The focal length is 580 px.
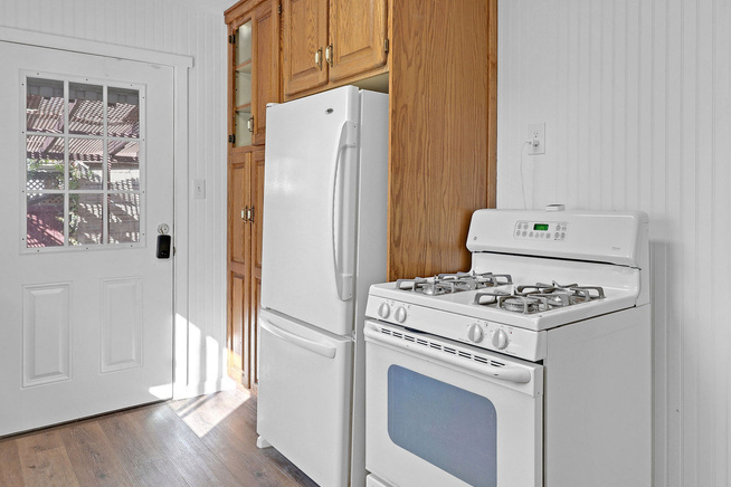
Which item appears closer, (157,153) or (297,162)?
(297,162)

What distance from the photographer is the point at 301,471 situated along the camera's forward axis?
8.56 feet

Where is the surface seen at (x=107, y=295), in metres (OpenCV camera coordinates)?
(-1.37, 0.27, 3.25)

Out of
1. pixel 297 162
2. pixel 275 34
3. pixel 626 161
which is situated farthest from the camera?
pixel 275 34

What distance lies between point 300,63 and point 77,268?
159 cm

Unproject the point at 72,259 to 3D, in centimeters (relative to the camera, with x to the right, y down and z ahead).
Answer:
(-151, 7, 314)

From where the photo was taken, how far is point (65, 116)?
10.0 ft

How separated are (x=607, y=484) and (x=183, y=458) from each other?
6.09 ft

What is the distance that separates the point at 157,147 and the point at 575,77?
90.5 inches

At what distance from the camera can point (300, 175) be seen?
94.6 inches

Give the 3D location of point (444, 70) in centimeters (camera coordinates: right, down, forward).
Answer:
(33, -72, 232)

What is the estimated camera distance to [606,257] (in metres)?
1.86

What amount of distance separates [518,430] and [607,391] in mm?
366

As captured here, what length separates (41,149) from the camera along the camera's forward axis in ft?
9.91

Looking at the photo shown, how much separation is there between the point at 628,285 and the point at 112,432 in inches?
101

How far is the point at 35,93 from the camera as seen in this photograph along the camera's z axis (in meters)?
2.99

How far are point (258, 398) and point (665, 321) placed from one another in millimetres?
1795

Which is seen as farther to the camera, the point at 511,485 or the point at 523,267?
the point at 523,267

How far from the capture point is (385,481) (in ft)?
6.75

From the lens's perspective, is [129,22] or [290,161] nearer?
[290,161]

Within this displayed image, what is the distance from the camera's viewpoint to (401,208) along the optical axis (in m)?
2.26

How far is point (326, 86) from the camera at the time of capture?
257 cm

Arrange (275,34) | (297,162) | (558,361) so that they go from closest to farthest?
(558,361), (297,162), (275,34)
